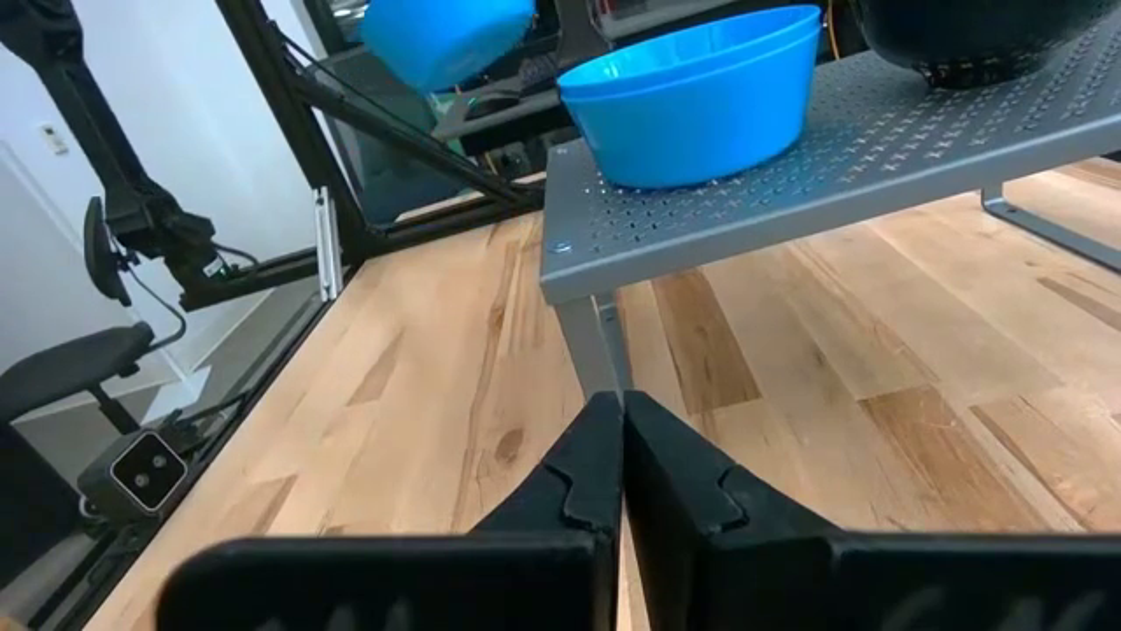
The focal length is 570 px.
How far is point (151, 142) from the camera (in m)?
2.219
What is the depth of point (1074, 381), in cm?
27.1
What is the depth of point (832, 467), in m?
0.271
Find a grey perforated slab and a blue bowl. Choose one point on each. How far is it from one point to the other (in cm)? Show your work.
Grey perforated slab: at (904, 146), depth ≈ 22.4 cm
Blue bowl: at (675, 134), depth ≈ 23.3 cm
Difference in the image plane ≈ 9.0 cm
Depth difference = 23.3 - 22.4 = 0.9 cm
Distance = √(difference in the image plane² + depth difference²) = √(9.0² + 0.9²) = 9.0 cm
